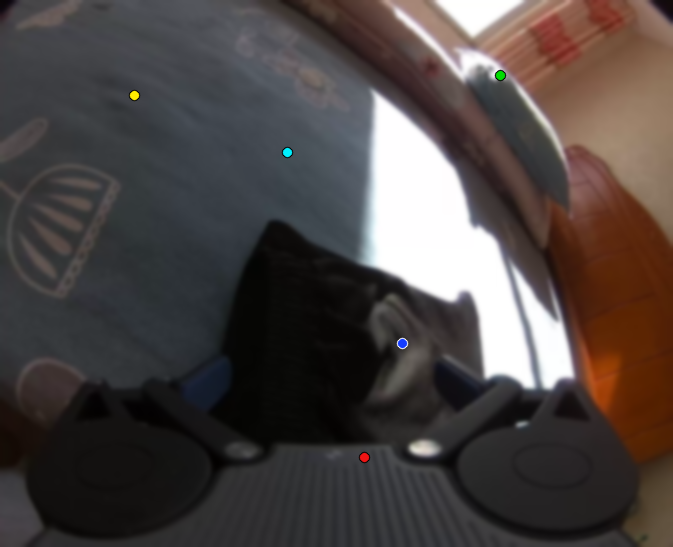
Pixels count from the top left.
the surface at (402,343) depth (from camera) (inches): 10.5
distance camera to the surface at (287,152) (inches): 12.7
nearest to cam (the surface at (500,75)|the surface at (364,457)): surface at (364,457)
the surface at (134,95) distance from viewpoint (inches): 8.6
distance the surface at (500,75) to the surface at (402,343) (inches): 39.2
